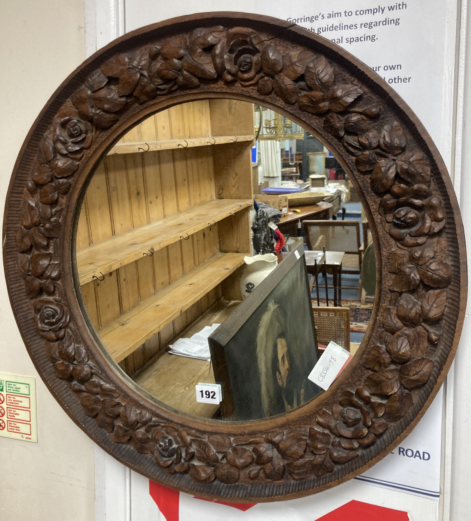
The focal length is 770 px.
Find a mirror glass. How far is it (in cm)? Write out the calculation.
Location: (223, 260)
Endpoints: (168, 109), (283, 411)
Apparent span = √((283 − 168)² + (411 − 109)²) = 323 px
Actual span ≈ 47.0 cm
Depth = focal length × actual span ÷ apparent span = 770 × 47.0 ÷ 323 = 112.0 cm
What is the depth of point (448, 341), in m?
1.01
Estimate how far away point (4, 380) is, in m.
1.36
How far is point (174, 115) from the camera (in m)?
1.11
